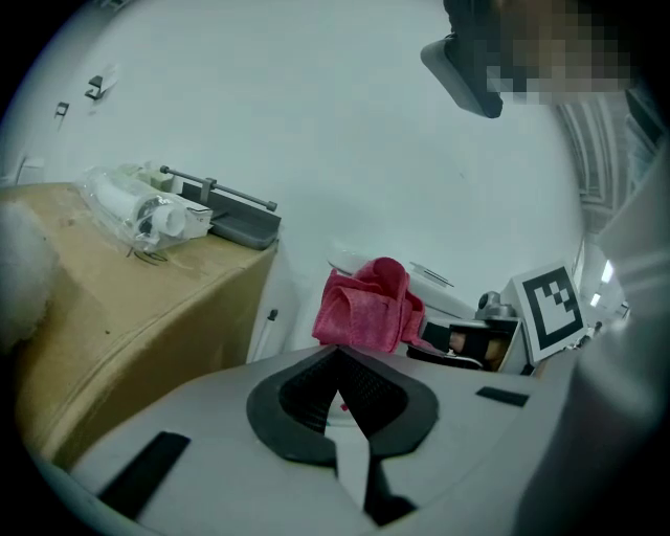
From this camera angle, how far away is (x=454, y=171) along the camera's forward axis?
1.154 ft

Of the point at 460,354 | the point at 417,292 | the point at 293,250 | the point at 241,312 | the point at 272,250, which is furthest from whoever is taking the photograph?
the point at 293,250

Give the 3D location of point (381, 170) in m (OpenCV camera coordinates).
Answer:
(0.112, -0.235, 0.340)

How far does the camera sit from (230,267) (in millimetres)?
170

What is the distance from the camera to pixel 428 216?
38.1 cm

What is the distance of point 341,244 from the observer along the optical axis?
37.9 centimetres

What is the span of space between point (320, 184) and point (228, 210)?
8.85 inches

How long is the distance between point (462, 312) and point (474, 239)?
0.366 metres

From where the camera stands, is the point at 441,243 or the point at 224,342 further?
the point at 441,243

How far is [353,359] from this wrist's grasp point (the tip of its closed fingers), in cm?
2.4

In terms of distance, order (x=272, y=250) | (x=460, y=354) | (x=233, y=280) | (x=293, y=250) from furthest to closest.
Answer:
1. (x=293, y=250)
2. (x=272, y=250)
3. (x=233, y=280)
4. (x=460, y=354)

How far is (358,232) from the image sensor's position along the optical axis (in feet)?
1.231

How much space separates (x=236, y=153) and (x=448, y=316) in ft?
1.778

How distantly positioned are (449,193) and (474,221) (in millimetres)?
140

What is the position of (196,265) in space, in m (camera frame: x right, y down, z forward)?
(-0.155, -0.002, 0.143)

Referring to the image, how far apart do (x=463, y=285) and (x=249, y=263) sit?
2.028 ft

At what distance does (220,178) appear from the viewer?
0.988 feet

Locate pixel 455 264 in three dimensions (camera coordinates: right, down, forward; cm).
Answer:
(38.2, -0.9, 43.1)

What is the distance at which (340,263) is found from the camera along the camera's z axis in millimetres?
169

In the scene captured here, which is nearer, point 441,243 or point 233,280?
point 233,280

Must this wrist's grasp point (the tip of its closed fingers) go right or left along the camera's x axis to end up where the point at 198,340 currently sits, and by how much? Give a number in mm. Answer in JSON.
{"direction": "left", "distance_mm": 133}

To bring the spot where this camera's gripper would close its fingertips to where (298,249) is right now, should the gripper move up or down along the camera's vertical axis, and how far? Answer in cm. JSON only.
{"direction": "up", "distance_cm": 9.6}

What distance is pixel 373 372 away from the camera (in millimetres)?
71

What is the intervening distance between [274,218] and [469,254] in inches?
23.21

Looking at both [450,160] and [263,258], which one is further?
[450,160]

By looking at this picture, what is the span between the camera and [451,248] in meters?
0.414

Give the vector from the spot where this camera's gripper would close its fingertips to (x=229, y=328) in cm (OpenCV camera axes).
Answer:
(-16.6, 3.8, 9.3)
